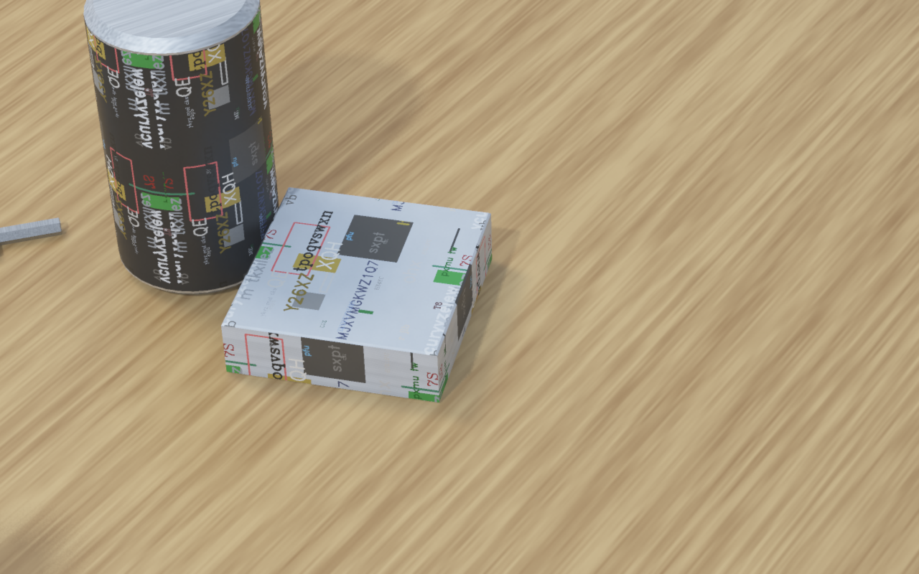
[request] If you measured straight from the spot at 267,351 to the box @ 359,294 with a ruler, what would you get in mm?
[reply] 41
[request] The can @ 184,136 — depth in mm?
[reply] 904
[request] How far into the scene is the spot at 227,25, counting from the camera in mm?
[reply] 888
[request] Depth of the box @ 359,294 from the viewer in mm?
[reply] 916
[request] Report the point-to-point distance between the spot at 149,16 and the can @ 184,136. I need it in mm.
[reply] 47
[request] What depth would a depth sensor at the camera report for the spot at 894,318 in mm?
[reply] 936
